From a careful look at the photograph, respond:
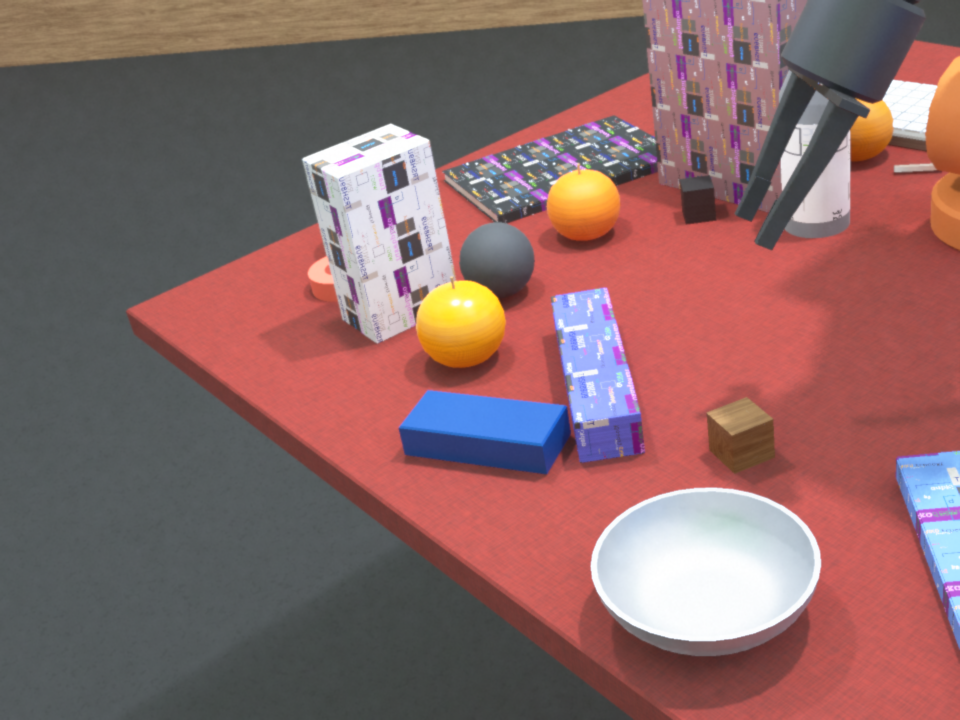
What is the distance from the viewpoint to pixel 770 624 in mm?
655

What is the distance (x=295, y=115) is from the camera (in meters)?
3.651

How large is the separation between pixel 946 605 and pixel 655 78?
2.089 ft

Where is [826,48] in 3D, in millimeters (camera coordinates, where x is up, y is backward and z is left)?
(185, -730, -206)

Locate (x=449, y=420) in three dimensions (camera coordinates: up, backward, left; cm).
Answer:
(-4.4, -88.7, 2.2)

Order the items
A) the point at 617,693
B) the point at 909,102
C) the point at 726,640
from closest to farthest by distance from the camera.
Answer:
the point at 726,640
the point at 617,693
the point at 909,102

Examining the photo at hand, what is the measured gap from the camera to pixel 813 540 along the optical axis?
0.705 metres

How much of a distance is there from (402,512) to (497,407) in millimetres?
106

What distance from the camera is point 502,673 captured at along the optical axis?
5.335ft

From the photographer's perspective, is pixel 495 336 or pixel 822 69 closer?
pixel 822 69

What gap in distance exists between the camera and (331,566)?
6.128 feet

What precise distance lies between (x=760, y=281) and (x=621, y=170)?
0.860 feet

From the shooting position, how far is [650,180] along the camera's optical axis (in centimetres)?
124.5

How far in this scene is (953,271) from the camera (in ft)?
3.287

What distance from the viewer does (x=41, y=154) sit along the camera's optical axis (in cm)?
372.1

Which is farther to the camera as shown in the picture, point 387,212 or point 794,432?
point 387,212

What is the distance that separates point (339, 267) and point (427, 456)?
230 millimetres
